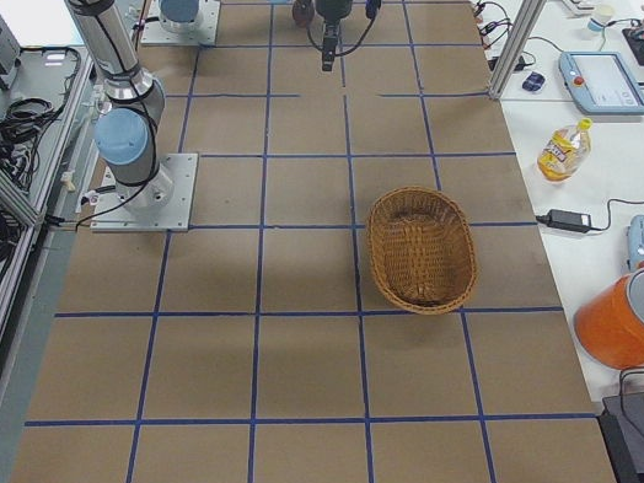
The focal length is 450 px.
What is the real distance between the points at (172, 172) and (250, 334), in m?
0.517
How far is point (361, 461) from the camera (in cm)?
90.7
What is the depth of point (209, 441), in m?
0.929
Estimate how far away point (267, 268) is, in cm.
111.9
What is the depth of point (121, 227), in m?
1.177
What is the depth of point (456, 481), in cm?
88.6
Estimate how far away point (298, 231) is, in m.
1.176
